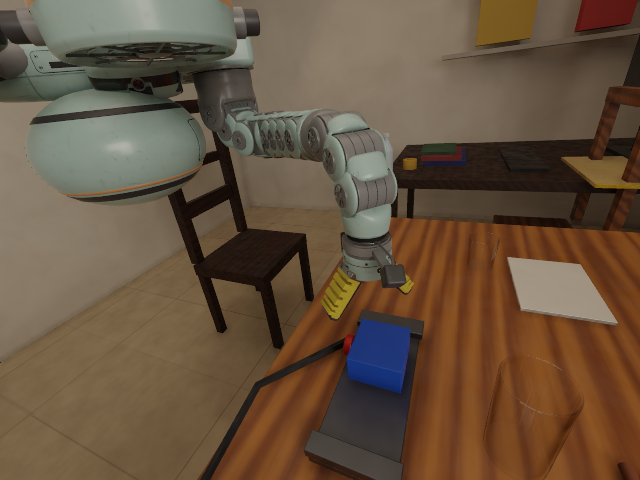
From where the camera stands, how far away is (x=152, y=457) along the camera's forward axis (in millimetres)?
1167

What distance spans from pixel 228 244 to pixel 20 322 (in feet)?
4.54

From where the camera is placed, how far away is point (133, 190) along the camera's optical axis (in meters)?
0.58

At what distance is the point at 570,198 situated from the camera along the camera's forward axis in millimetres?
2427

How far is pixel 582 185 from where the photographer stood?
1223 mm

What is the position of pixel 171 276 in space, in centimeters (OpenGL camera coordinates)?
(-122.8, -30.2, -241.1)

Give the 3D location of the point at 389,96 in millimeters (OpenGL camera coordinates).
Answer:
(621, 1281, -2602)

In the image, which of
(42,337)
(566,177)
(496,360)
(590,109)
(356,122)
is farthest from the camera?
(590,109)

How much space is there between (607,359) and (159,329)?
205.2 cm

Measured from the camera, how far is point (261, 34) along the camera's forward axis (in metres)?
2.78

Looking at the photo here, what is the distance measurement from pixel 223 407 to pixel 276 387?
3.330ft

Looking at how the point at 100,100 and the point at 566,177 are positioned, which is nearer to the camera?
the point at 100,100

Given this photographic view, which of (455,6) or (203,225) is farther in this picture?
(203,225)

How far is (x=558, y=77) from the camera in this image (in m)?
2.12

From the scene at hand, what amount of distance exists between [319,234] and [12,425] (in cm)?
225.1

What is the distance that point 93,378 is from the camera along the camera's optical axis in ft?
5.09

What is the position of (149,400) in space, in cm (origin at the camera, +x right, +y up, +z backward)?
(-81.8, -77.0, -139.9)

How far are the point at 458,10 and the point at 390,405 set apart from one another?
276.3 cm

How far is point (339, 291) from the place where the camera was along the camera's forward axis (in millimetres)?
416

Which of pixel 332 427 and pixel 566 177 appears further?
pixel 566 177

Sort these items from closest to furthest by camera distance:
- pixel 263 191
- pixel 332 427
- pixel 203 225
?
pixel 332 427 < pixel 203 225 < pixel 263 191

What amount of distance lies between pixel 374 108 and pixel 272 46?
1.16 m

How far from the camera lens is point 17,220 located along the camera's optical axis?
1735mm
